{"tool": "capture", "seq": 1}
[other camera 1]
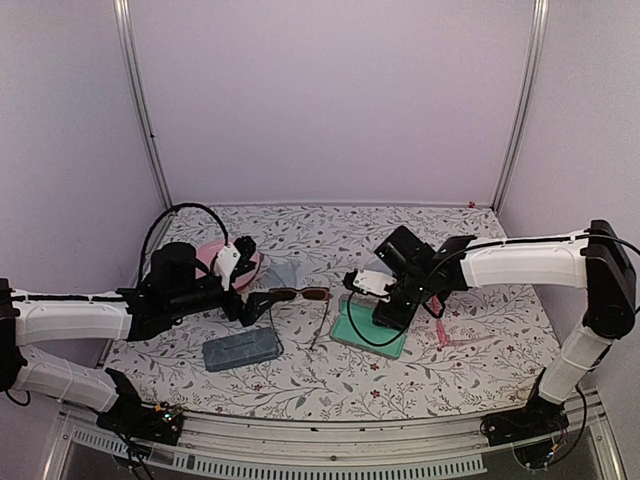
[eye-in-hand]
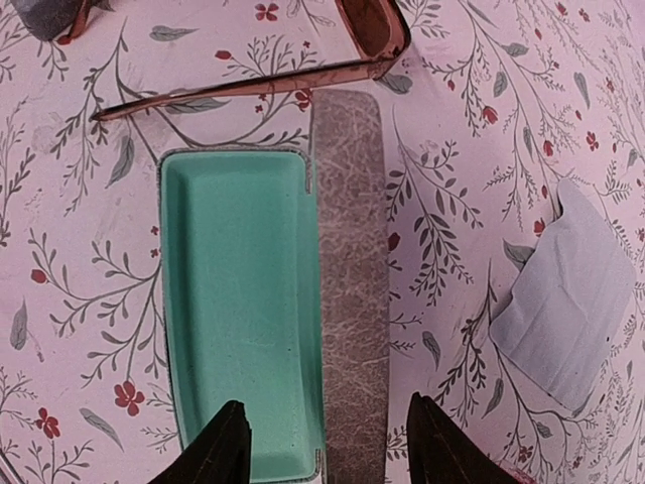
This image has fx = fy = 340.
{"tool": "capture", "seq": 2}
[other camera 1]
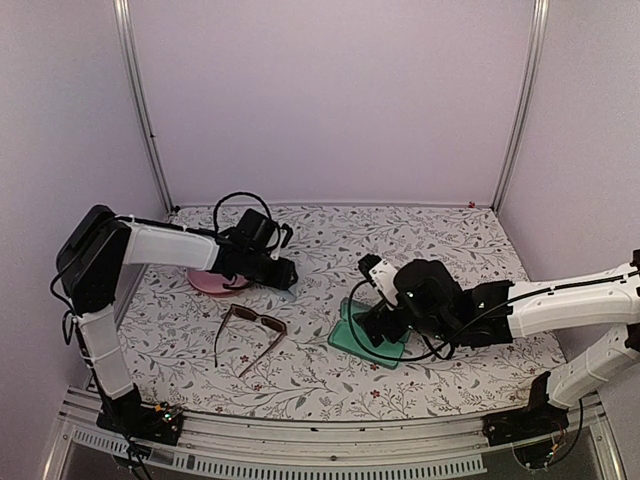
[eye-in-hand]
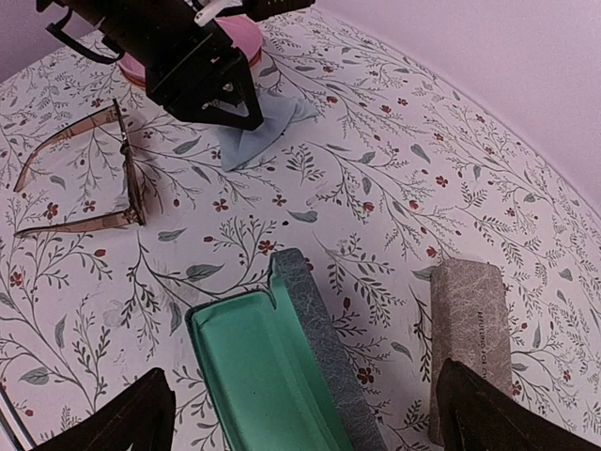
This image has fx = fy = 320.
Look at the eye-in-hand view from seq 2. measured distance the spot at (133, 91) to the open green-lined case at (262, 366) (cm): 35.7
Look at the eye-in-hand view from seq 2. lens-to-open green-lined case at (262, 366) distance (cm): 21.9
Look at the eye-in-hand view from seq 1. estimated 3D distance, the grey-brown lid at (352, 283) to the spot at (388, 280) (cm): 0.9
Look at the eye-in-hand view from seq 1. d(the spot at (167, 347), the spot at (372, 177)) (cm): 12.9
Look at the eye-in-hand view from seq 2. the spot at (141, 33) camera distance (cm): 16.6
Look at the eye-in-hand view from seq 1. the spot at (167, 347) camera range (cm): 14.8
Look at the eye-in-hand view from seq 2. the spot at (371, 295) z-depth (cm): 26.4
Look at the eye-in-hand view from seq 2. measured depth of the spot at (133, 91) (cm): 34.9
